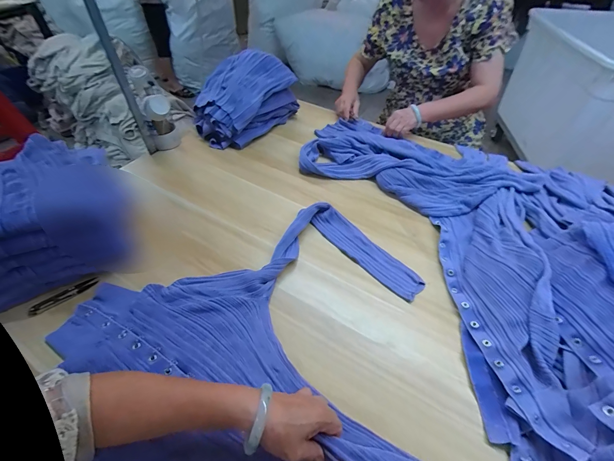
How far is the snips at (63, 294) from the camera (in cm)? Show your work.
Endpoints: (27, 314), (99, 278)
Physical span ≈ 14.4 cm
Span in the image = √((99 - 27)² + (314 - 278)²) = 80 px
Focal length ≈ 300 px
Distance from the camera = focal length × physical span / span in the image = 300 × 14.4 / 80 = 54.0 cm
